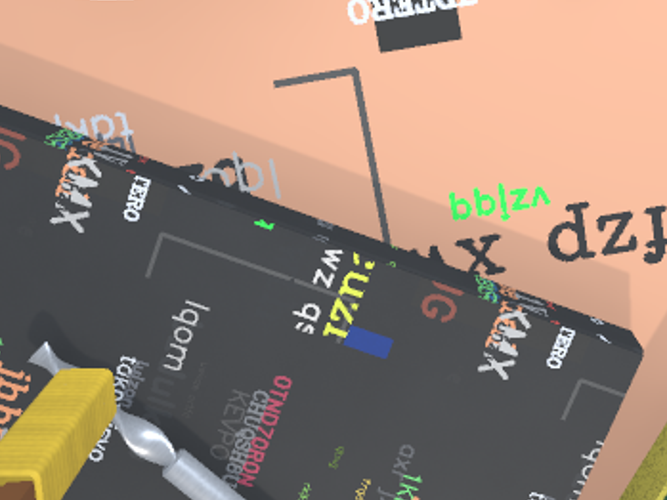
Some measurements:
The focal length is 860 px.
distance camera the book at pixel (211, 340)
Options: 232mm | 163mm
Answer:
232mm
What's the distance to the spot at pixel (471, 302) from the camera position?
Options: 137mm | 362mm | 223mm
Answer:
223mm
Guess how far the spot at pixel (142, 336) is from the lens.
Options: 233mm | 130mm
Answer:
233mm
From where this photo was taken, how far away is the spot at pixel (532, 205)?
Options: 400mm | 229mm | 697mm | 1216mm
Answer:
229mm
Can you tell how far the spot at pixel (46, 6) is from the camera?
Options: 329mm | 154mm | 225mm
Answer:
225mm
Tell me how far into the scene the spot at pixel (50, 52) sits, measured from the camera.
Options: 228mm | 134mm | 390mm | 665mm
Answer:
228mm
